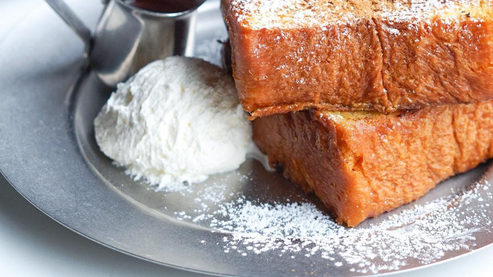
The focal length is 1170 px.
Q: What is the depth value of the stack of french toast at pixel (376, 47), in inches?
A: Approx. 17.0 inches
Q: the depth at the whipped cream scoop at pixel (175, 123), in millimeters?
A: Approx. 456 millimeters
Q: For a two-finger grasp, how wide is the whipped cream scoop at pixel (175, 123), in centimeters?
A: Approx. 6.0 centimeters
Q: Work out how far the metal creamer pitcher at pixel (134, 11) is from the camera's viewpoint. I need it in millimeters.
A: Approx. 485 millimeters
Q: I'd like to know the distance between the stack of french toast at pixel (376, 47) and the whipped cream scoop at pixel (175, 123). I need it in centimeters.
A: Approx. 8.7 centimeters
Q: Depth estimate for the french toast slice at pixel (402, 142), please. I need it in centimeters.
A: Approx. 44.1 centimeters
